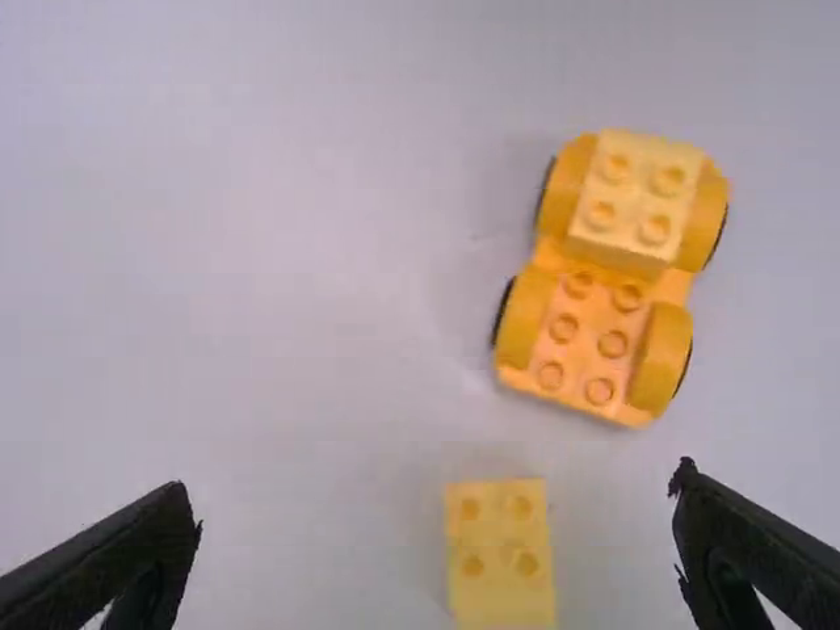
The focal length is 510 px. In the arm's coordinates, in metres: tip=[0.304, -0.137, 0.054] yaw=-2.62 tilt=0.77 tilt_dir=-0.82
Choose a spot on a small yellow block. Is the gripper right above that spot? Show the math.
Small yellow block: pixel (500, 558)
Spot straight below the gripper: (481, 492)
Error right in the picture ≈ 0.006 m
Error up in the picture ≈ -0.018 m
Picture right, in the arm's axes = (cos(yaw), sin(yaw)) = (cos(-2.62), sin(-2.62)) = (-0.867, -0.498)
Picture up, in the arm's axes = (-sin(yaw), cos(yaw)) = (0.498, -0.867)
Move = error right · picture right + error up · picture up = 0.006 · (-0.867, -0.498) + (-0.018) · (0.498, -0.867) = (-0.014, 0.013) m
Goal = tip + move = (0.304, -0.137) + (-0.014, 0.013) = (0.290, -0.124) m
Distance to move = √((-0.014)² + 0.013²) = 0.019 m
Lined up (within 0.02 m)? 0.019 < 0.02, so yes
